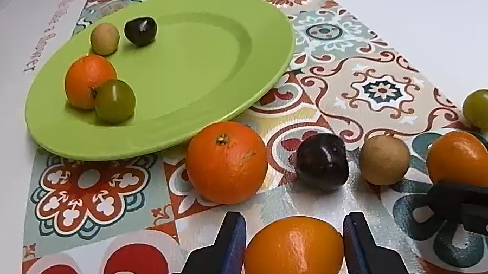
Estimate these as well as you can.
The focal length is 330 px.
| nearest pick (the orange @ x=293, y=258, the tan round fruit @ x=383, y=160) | the orange |
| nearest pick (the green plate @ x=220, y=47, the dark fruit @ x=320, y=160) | the dark fruit |
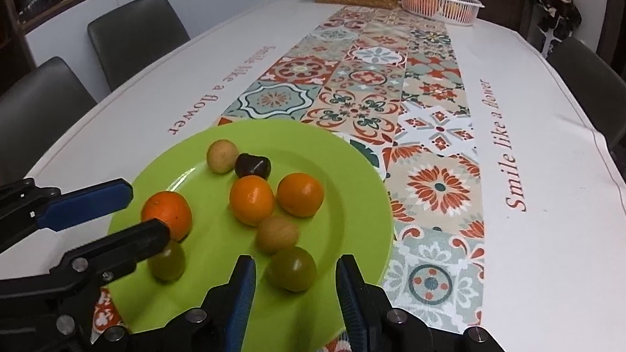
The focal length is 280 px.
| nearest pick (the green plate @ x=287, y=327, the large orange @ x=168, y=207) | the green plate |
